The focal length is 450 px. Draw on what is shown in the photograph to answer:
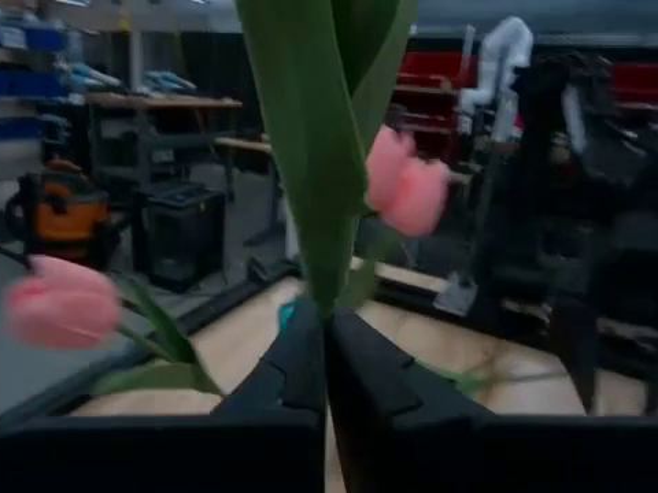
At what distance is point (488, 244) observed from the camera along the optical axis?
70.7cm

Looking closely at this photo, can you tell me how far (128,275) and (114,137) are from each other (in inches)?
61.90

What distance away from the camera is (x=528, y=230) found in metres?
0.682

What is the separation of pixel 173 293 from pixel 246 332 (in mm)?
2000

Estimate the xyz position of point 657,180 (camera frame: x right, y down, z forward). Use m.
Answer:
(0.248, -0.050, 0.357)

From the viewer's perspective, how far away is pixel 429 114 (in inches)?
142.71

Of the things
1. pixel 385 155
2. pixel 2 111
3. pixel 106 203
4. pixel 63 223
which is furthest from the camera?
pixel 2 111

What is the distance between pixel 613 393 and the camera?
633 mm

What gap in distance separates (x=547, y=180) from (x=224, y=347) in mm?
520

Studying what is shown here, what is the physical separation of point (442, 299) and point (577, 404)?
0.870 feet

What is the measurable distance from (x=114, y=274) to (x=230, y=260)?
74.9cm

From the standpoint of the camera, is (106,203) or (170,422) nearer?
(170,422)

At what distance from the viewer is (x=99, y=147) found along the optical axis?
11.562 feet

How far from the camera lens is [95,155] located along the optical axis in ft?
11.486

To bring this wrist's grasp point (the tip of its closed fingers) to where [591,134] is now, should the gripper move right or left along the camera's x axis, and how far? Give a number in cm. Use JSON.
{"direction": "right", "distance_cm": 27.6}

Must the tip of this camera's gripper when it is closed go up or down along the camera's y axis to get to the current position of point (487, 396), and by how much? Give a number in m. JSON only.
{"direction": "down", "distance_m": 0.175}

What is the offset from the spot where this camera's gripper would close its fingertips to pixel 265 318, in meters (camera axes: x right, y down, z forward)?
(-0.105, 0.098, 0.610)

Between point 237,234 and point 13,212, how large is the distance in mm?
1526

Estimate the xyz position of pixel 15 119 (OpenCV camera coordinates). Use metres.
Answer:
(-3.330, -1.353, 4.416)

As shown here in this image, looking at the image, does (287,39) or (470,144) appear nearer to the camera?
(287,39)

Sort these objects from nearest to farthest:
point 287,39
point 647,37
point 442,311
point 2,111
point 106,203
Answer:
1. point 287,39
2. point 442,311
3. point 106,203
4. point 647,37
5. point 2,111

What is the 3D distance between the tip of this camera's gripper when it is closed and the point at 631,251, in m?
0.303

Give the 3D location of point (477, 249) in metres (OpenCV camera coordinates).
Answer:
(0.234, 0.006, 0.728)

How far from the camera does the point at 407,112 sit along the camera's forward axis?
3652 mm

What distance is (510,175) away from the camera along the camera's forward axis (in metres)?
0.681

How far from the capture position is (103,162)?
11.721 feet
